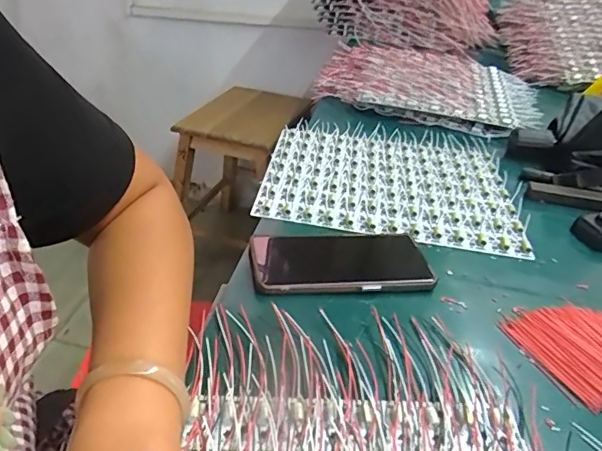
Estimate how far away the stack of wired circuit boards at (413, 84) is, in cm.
87.1
